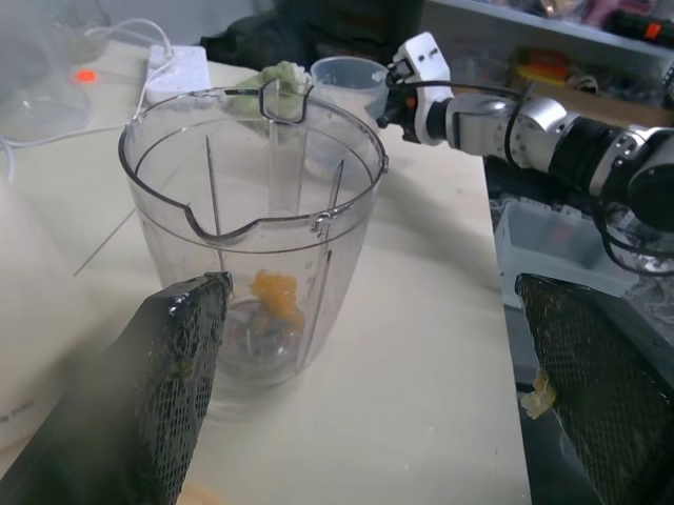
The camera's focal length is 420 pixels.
Camera distance of the orange segment near 276,300 (cm)? Leave out the unit.
Answer:
21.0
What's the distance to the surface at 634,168 from the camera position (cm)? Leave out the unit.
Answer:
31.4
How far is the surface at 417,418 beyond the surface at 166,366 as seen from the camera (cm)? Leave out the unit.
Answer:
23.6
The surface at 305,113 closer than the surface at 261,399? True or false?
Answer:
True
